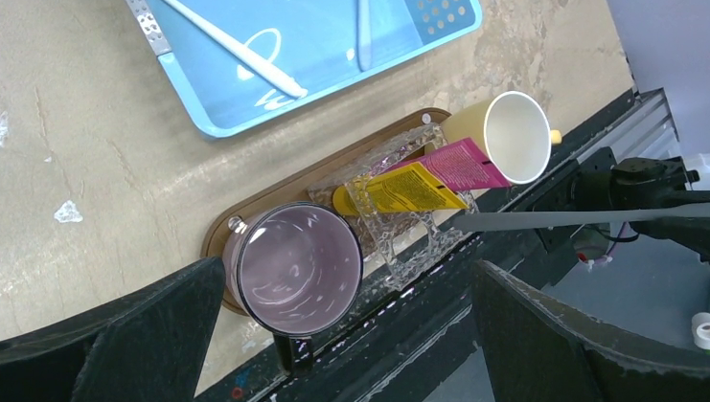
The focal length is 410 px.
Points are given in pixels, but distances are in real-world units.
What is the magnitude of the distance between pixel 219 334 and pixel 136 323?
291 millimetres

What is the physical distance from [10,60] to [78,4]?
0.065 m

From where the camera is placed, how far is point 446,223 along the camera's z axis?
0.345 meters

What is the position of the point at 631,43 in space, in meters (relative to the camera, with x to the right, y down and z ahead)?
(0.468, -0.266, 0.676)

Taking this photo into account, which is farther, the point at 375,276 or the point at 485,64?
the point at 485,64

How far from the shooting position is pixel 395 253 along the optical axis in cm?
32.6

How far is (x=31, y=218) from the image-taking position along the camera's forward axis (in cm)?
30.6

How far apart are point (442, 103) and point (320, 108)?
0.507ft

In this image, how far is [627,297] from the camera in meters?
0.613

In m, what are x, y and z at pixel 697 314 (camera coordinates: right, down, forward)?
(0.576, 0.191, 0.673)

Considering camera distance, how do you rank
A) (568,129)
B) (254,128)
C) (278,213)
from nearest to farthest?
1. (278,213)
2. (254,128)
3. (568,129)

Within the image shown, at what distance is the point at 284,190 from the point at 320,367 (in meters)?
0.173

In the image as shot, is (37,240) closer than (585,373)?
No

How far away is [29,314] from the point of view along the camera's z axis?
30.3 cm

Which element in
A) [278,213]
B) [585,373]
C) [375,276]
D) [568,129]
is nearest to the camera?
[585,373]

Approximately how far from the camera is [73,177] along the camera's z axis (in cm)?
31.8

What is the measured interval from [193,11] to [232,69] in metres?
0.057

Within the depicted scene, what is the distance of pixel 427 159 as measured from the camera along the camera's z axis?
298 mm

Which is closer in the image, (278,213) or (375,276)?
(278,213)

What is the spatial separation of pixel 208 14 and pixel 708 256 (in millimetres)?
398

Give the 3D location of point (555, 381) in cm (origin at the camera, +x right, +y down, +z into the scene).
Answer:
(4.1, 3.7, 8.2)

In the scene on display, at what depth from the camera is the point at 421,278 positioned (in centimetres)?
45.8

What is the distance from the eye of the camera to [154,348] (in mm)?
99
